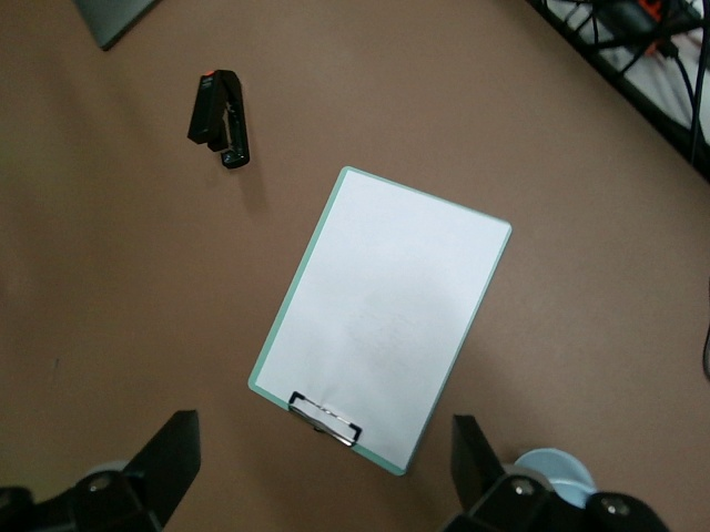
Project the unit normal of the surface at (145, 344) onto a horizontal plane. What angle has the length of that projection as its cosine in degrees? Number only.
90

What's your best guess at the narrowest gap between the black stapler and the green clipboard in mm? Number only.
133

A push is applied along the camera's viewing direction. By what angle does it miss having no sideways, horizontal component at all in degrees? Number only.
19

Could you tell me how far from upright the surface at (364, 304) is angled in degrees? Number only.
89

